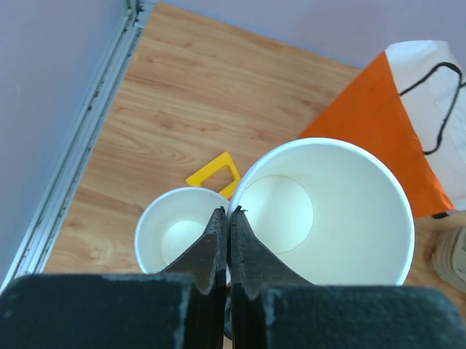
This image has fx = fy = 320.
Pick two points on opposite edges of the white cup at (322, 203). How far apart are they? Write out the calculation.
Physical size ≈ 8.3 cm
Opposite edges: (264, 155), (406, 274)
Apparent size = √((406 - 264)² + (274 - 155)²) = 185 px
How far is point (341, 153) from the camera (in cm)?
14.5
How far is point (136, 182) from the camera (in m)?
0.56
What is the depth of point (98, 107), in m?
0.60
